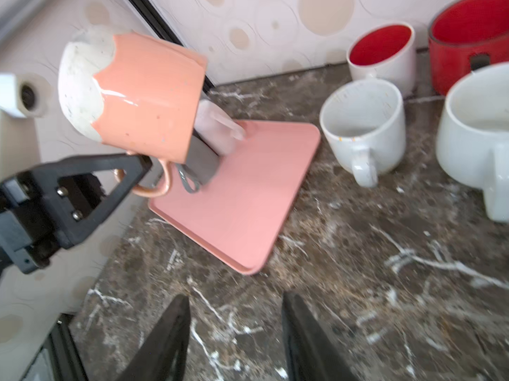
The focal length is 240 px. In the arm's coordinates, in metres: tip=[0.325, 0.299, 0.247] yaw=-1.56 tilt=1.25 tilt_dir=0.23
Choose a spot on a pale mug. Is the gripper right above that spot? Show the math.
Pale mug: at (220, 129)
Spot straight below the gripper: (360, 354)
Offset right in the image ~ -0.144 m
Offset up in the image ~ 0.364 m
Image right, in the arm's axes = (cos(yaw), sin(yaw)) = (cos(-1.56), sin(-1.56)) = (0.011, -1.000)
Image up, in the arm's axes = (-sin(yaw), cos(yaw)) = (1.000, 0.011)
Move = offset right * image right + offset up * image up = -0.144 * (0.011, -1.000) + 0.364 * (1.000, 0.011) = (0.362, 0.148) m
Target = tip + move = (0.325, 0.299) + (0.362, 0.148) = (0.687, 0.447) m
Distance to move = sqrt(0.362**2 + 0.148**2) = 0.391 m
Lined up (within 0.02 m)? 0.391 >= 0.02, so no
